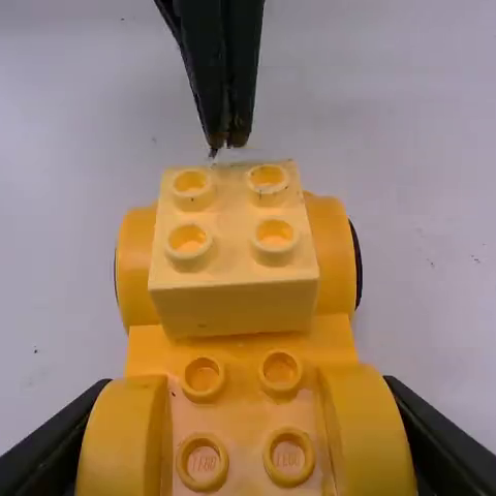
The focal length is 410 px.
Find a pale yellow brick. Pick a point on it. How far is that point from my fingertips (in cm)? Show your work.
Where the fingertips would meet: pixel (251, 401), depth: about 9.5 cm
Pale yellow brick: pixel (230, 229), depth: about 8.4 cm
Forward = object depth - fingertip depth = 8.4 - 9.5 = -1.1 cm
Right of the fingertips: about -0.4 cm
Down from the fingertips: about -4.0 cm
Straight-line distance = sqrt(forward^2 + right^2 + down^2) = sqrt((-1.1)^2 + (-0.4)^2 + (-4.0)^2) = 4.2 cm
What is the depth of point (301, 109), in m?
0.178
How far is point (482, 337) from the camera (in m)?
0.112
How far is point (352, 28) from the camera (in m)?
0.222
